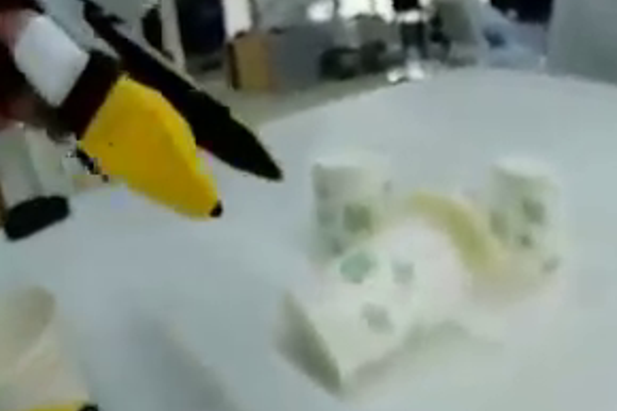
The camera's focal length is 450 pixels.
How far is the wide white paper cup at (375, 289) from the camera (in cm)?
22.3
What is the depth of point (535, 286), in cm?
26.9
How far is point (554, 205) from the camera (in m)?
0.25
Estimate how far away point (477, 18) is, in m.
2.14
